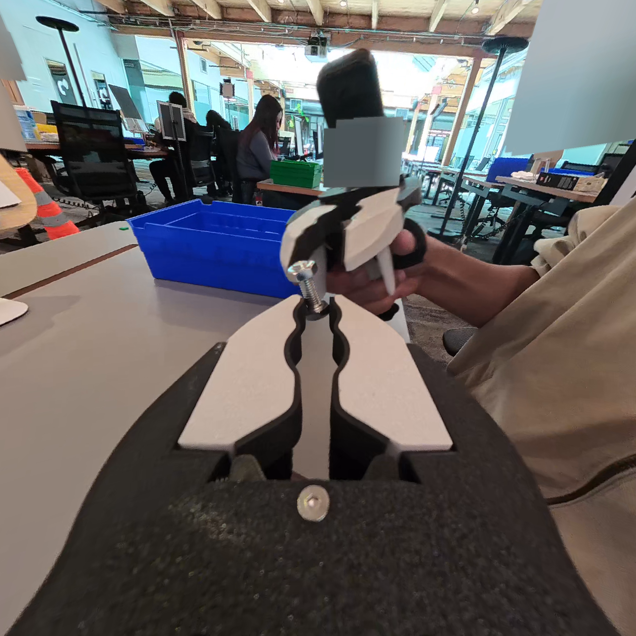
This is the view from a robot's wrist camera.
Operator: How far off is pixel [59, 135] from whoever took this picture in m? Format: JSON
Robot: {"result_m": 1.96}
Operator: Which is nearer in depth, pixel [562, 255] or pixel [591, 166]? Format: JSON
Robot: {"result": "pixel [562, 255]"}
Operator: Give me the range from the camera to pixel [625, 418]. Measure in m. Format: JSON
Robot: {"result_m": 0.21}
Operator: which is nearer, pixel [232, 141] or pixel [22, 408]
Format: JSON
Robot: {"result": "pixel [22, 408]"}
Operator: Estimate the distance between the camera and pixel [242, 159]. Measure in m. Format: JSON
Robot: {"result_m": 2.04}
Operator: need distance pixel [59, 135] to pixel [562, 255]
Measure in m. Format: JSON
Robot: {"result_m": 3.01}
